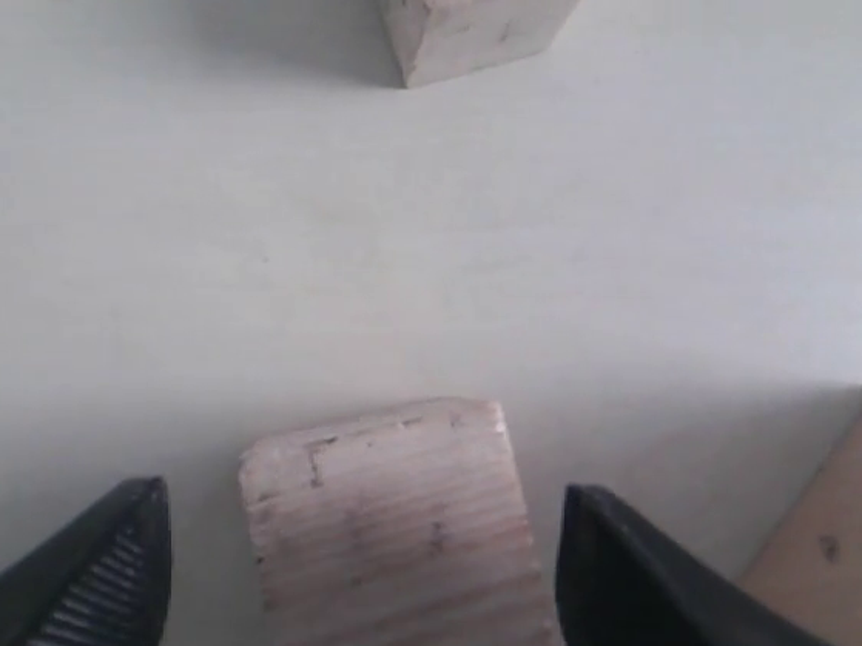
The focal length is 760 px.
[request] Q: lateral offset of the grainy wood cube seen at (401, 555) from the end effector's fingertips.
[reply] 0.5 cm right.
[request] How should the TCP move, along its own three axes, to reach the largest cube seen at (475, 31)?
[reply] 2.3 cm right, then 7.6 cm up, then 8.3 cm forward.
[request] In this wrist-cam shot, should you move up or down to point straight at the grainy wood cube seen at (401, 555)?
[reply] Down.
